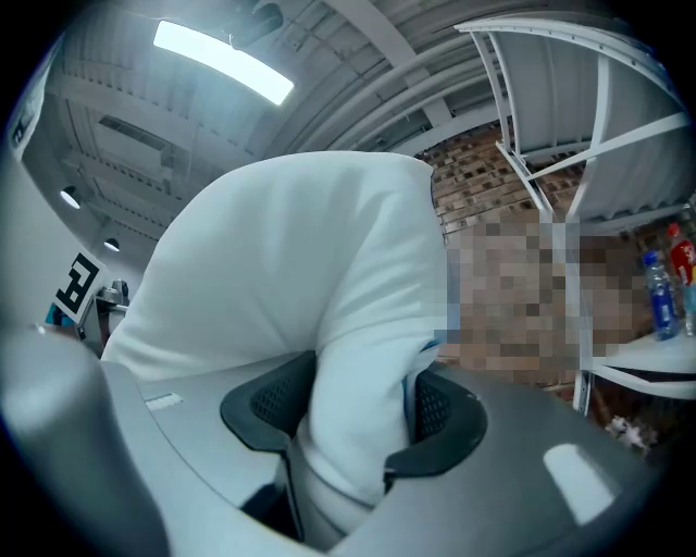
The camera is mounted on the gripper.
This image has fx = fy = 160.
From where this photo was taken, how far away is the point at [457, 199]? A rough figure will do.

720 millimeters.

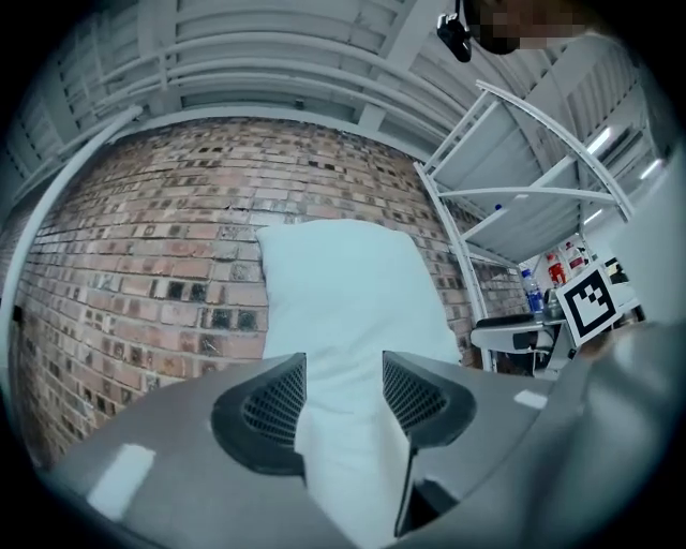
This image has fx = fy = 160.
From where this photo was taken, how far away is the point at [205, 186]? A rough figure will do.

441 millimeters.

